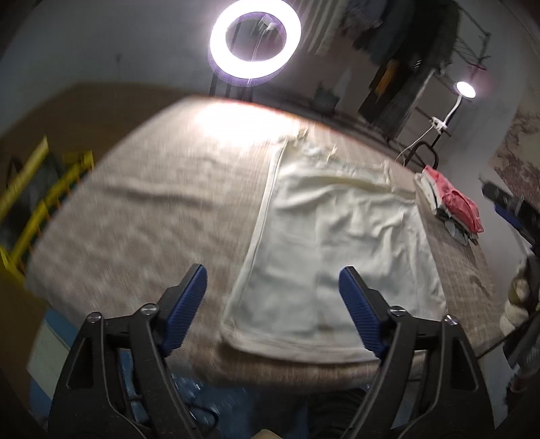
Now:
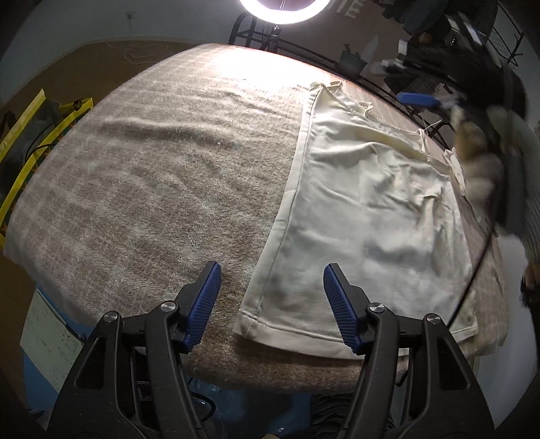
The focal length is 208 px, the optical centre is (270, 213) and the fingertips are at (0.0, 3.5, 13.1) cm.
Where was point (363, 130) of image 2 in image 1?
[324, 177]
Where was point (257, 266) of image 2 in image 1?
[231, 295]
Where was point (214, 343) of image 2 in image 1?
[203, 349]
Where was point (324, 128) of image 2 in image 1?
[286, 181]
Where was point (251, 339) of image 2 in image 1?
[228, 345]
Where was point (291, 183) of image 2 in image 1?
[256, 234]
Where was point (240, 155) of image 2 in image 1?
[218, 214]
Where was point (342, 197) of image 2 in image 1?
[298, 241]
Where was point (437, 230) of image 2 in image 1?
[395, 255]
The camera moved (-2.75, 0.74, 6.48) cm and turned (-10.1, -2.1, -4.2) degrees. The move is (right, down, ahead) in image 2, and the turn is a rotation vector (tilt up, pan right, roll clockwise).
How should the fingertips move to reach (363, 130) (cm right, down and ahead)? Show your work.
In image 1: (324, 177)
Lens distortion: too large to triangulate
Estimated depth ≈ 27.8 cm
Right of the camera ≈ 14.3 cm
Down from the camera ≈ -12.6 cm
Offset = (right, down, depth) − fingertips = (14.3, -12.6, 27.8) − (0.0, 3.5, 13.1) = (14.3, -16.1, 14.7) cm
Between the fingers? no
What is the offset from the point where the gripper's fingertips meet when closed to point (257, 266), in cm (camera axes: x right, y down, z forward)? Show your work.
In image 1: (231, 295)
Lens distortion: too large to triangulate
Estimated depth ≈ 14.7 cm
Right of the camera ≈ -0.9 cm
Down from the camera ≈ 3.9 cm
Offset = (right, down, depth) − fingertips = (-0.9, 3.9, 14.7) − (0.0, 3.5, 13.1) = (-0.9, 0.4, 1.6) cm
Between the fingers? maybe
